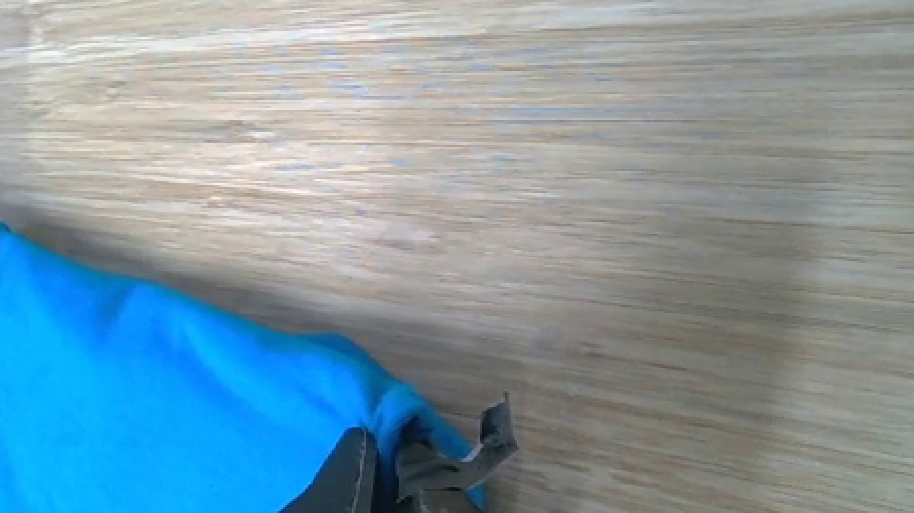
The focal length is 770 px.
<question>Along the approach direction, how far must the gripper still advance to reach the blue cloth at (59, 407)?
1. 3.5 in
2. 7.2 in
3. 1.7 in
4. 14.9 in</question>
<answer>3.</answer>
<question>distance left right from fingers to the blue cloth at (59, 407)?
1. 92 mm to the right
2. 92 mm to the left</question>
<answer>2.</answer>
